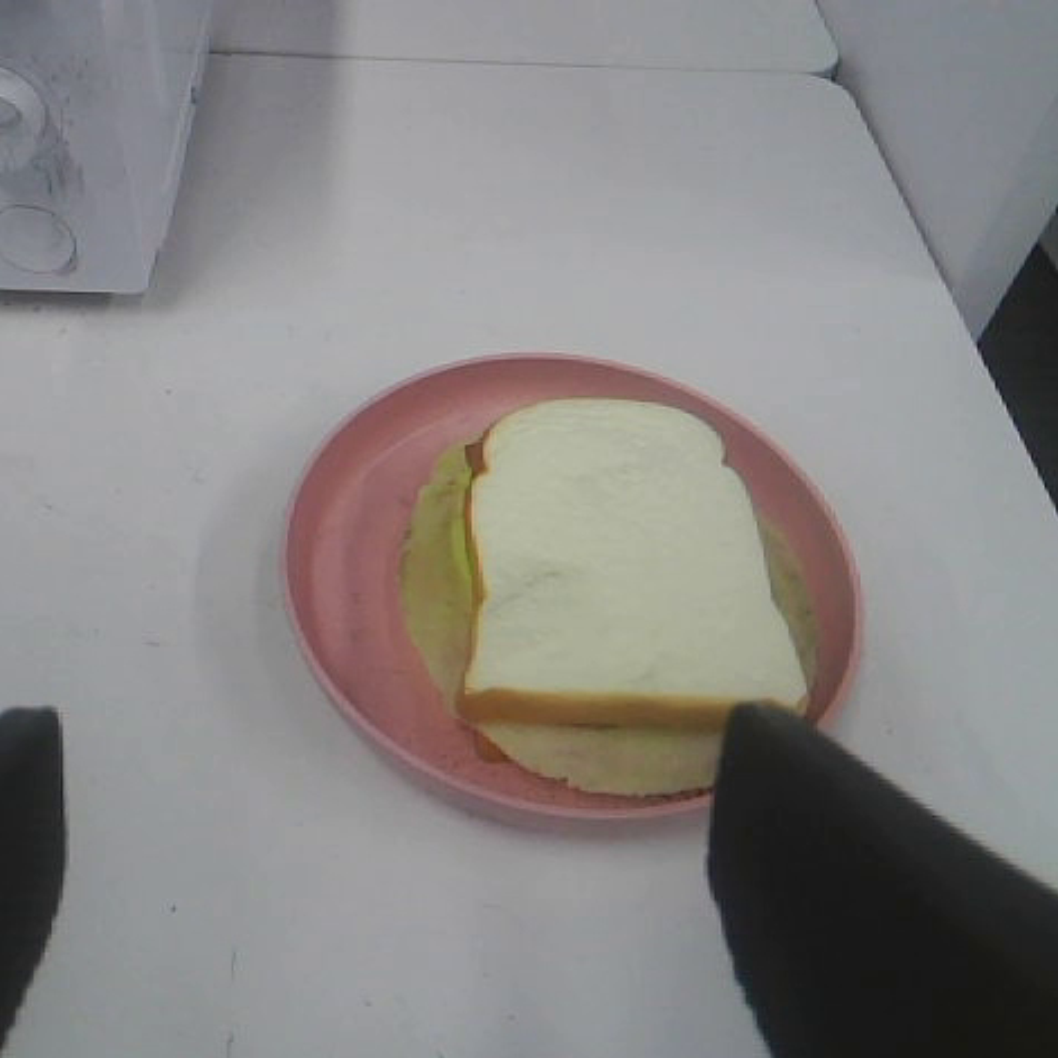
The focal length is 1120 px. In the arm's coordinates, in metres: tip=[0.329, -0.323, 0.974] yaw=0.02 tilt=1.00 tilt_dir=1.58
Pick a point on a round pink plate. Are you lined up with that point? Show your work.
Round pink plate: pixel (351, 564)
Going straight down, the gripper lands: below the picture
Gap right in the picture ≈ -0.002 m
Gap up in the picture ≈ 0.186 m
Picture right, in the arm's axes = (cos(yaw), sin(yaw)) = (cos(0.02), sin(0.02)) = (1.000, 0.020)
Picture up, in the arm's axes = (-sin(yaw), cos(yaw)) = (-0.020, 1.000)
Move = gap right × picture right + gap up × picture up = -0.002 × (1.000, 0.020) + 0.186 × (-0.020, 1.000) = (-0.006, 0.186) m
Goal = tip + move = (0.329, -0.323) + (-0.006, 0.186) = (0.323, -0.137) m
Distance to move = √((-0.006)² + 0.186²) = 0.186 m
Lined up (within 0.02 m)? 0.186 ≥ 0.02, so no
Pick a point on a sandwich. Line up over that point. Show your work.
Sandwich: pixel (630, 564)
Going straight down, the gripper lands: below the picture
Gap right in the picture ≈ 0.090 m
Gap up in the picture ≈ 0.157 m
Picture right, in the arm's axes = (cos(yaw), sin(yaw)) = (cos(0.02), sin(0.02)) = (1.000, 0.020)
Picture up, in the arm's axes = (-sin(yaw), cos(yaw)) = (-0.020, 1.000)
Move = gap right × picture right + gap up × picture up = 0.090 × (1.000, 0.020) + 0.157 × (-0.020, 1.000) = (0.087, 0.159) m
Goal = tip + move = (0.329, -0.323) + (0.087, 0.159) = (0.416, -0.164) m
Distance to move = √(0.087² + 0.159²) = 0.181 m
Already lined up (within 0.02 m)? 0.181 ≥ 0.02, so no
